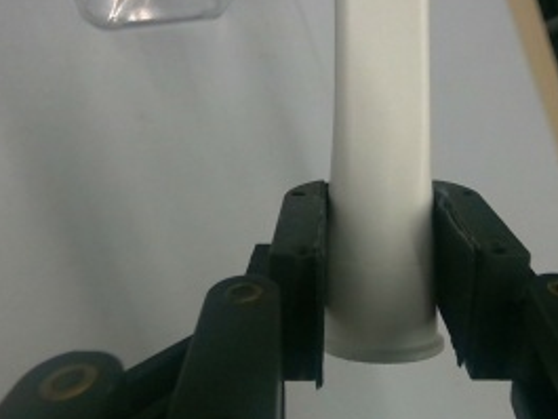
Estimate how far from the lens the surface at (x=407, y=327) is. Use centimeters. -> 9.2 centimeters.
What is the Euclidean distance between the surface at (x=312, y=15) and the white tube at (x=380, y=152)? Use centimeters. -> 16.6 centimeters.
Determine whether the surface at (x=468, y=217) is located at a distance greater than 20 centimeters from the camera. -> No.
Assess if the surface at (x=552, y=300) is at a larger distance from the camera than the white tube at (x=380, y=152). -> No.
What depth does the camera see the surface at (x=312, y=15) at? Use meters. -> 0.232 meters.
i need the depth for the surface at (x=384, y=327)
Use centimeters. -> 9.2 centimeters.
